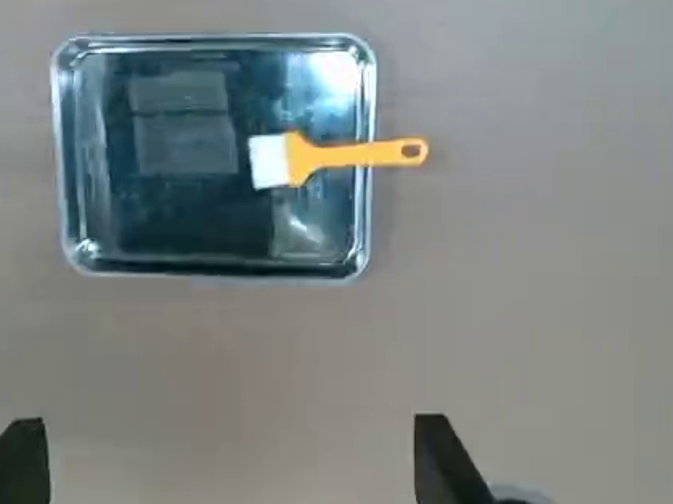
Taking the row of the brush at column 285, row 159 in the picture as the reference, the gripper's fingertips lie below it.
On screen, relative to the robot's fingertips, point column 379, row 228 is higher.
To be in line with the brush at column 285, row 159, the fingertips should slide 0.8 inches right.
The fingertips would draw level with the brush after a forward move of 14.9 inches.
